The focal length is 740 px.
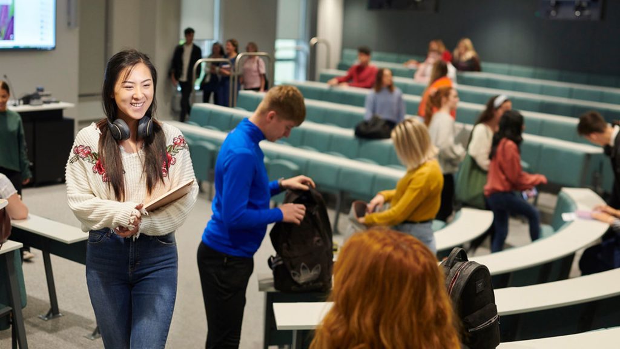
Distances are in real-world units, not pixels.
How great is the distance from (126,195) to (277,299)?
1611mm

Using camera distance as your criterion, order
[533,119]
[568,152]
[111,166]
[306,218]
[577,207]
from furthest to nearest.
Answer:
[533,119] → [568,152] → [577,207] → [306,218] → [111,166]

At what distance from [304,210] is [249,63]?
9000 mm

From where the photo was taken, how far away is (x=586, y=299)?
145 inches

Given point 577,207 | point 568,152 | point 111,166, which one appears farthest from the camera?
point 568,152

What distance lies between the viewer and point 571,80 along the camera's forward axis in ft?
53.6

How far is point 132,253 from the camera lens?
8.11 ft

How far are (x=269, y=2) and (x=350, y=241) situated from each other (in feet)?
48.0

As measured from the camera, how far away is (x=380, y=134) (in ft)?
27.7

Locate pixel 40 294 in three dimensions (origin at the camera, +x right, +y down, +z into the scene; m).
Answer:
(-1.91, 0.85, 5.24)

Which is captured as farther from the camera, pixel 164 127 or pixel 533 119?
pixel 533 119

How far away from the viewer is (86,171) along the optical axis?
248 centimetres

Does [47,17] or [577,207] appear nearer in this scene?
[577,207]

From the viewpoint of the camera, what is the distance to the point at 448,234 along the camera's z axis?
5.41m

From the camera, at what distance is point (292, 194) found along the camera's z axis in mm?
3607

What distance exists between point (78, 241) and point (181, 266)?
5.54 ft

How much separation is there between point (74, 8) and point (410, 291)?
9.66 meters

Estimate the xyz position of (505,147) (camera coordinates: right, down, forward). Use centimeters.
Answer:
(171, -24, 647)

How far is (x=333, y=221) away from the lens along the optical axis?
8000mm

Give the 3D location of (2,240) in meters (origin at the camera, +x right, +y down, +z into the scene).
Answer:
(-1.40, 0.30, 3.37)

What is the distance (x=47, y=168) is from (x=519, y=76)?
38.9ft

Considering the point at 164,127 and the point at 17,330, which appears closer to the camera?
the point at 164,127

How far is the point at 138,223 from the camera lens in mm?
2404
